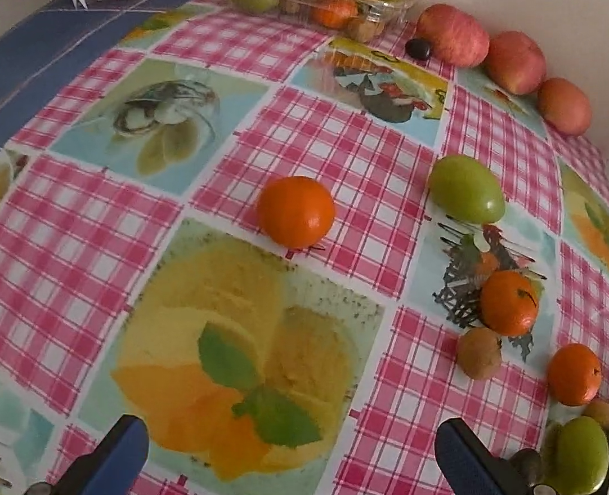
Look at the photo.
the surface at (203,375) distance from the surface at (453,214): 0.17 m
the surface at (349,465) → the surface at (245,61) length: 0.28 m
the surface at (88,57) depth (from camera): 0.24 m
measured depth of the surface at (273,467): 0.12 m
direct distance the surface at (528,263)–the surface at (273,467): 0.21 m
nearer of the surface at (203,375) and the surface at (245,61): the surface at (203,375)
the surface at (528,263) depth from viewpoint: 0.21 m
